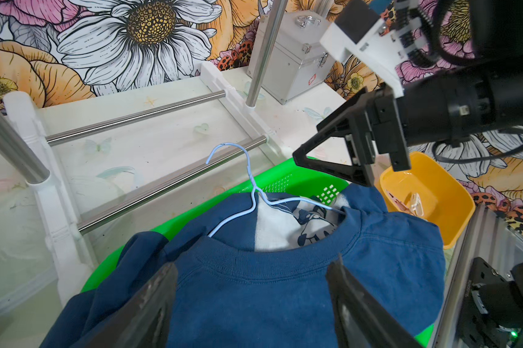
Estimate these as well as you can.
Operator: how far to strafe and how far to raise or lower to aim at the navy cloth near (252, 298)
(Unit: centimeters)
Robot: I'd say 0.3 cm left and 10.4 cm down.
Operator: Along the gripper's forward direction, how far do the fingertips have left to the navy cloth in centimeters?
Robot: 5.1 cm along the approach axis.
